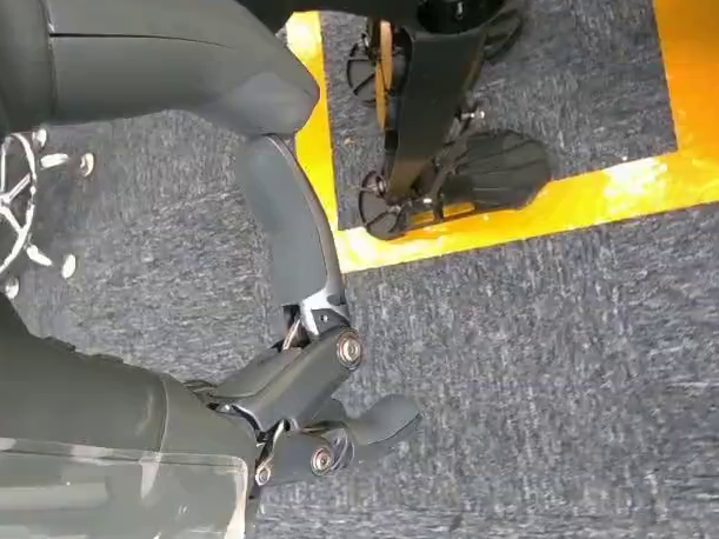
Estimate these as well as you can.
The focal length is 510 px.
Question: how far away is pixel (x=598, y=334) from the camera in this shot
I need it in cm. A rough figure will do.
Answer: 60 centimetres.

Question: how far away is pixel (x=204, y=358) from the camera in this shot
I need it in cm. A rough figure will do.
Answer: 86 centimetres.

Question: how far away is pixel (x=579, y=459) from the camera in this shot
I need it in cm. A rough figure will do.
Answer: 59 centimetres.

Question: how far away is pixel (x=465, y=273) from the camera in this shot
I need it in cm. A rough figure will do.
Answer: 68 centimetres.

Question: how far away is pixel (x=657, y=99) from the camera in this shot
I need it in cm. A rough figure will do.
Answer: 61 centimetres.

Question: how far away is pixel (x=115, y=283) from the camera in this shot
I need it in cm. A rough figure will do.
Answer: 98 centimetres.

